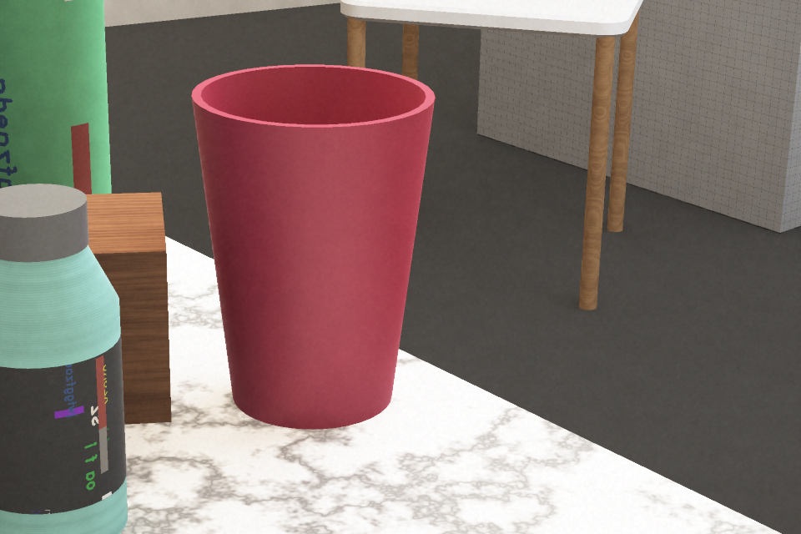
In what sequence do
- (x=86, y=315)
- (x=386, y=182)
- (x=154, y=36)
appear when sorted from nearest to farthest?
1. (x=86, y=315)
2. (x=386, y=182)
3. (x=154, y=36)

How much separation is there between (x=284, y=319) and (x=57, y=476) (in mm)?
103

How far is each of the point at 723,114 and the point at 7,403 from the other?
262.7 cm

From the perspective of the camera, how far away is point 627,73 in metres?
2.84

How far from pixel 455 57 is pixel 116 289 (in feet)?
11.94

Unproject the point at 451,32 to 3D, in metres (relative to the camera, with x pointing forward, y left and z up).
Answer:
(4.393, -0.136, 0.618)

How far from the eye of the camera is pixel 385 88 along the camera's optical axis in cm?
58.0

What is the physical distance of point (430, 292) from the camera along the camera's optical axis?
264.7cm

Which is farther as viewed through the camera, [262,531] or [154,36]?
[154,36]

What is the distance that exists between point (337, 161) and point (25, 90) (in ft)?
0.56

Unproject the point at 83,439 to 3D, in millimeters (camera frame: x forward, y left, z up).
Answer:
(473, 90, -49)

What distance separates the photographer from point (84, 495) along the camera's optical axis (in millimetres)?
479

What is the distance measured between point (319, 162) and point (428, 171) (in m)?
2.73

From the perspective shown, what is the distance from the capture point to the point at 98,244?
549 millimetres

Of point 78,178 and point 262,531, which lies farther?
point 78,178

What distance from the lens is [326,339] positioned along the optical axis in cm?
54.9

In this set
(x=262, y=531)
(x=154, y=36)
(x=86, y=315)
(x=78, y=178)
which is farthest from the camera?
(x=154, y=36)

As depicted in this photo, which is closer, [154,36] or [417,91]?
[417,91]

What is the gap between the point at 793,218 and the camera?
2.96 metres

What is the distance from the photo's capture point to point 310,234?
531mm

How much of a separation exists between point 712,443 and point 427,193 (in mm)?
1076

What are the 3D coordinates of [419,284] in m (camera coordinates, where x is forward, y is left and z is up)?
(2.680, -0.030, -0.028)

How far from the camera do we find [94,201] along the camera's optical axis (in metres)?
0.59
